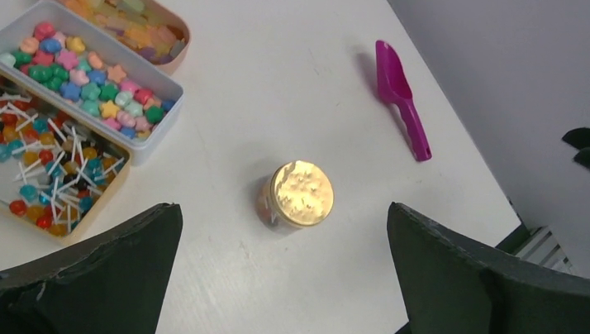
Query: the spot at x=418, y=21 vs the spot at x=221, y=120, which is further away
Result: spot at x=418, y=21
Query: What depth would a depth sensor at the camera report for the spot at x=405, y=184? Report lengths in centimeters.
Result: 59.6
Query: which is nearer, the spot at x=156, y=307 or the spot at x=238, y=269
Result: spot at x=156, y=307
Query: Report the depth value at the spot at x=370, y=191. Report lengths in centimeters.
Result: 56.1
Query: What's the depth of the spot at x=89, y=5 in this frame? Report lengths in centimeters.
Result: 44.1
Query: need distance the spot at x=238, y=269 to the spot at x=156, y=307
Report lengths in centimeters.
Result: 32.0
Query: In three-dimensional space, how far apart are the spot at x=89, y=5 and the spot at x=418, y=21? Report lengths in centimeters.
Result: 69.1
